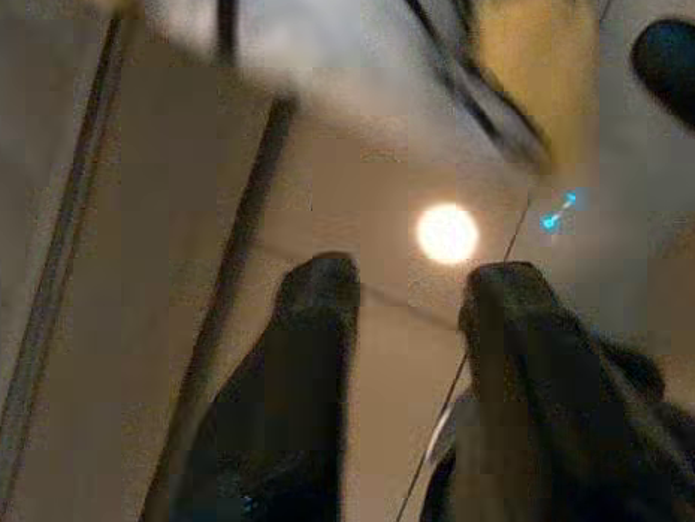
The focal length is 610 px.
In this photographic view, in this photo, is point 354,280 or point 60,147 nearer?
point 354,280

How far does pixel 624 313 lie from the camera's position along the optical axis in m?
0.572

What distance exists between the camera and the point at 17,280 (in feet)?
1.161

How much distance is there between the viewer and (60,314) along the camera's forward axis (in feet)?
1.308

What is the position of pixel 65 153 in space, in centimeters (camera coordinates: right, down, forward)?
(-16.4, -6.3, 35.0)

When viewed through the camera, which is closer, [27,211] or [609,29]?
[27,211]

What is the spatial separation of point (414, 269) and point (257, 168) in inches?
7.57

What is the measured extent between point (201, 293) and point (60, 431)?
168mm

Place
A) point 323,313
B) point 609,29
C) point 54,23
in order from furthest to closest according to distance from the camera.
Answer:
point 609,29 → point 54,23 → point 323,313

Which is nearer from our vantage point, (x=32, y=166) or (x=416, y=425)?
(x=32, y=166)

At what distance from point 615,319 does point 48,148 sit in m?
0.502

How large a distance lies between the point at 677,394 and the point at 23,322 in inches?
22.02

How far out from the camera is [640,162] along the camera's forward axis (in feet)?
1.796

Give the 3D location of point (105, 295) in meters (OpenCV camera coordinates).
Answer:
(-0.172, 0.024, 0.433)

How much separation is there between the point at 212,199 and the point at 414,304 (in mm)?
229

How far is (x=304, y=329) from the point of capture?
76 millimetres

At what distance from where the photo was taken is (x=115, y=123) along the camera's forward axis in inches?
14.93

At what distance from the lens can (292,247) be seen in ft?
2.052

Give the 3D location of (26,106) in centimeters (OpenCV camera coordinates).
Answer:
(-16.8, -8.0, 31.3)

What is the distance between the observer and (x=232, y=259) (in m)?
0.635

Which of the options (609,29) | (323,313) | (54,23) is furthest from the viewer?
(609,29)

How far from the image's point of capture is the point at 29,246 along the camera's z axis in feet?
1.154

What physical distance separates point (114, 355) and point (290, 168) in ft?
0.823
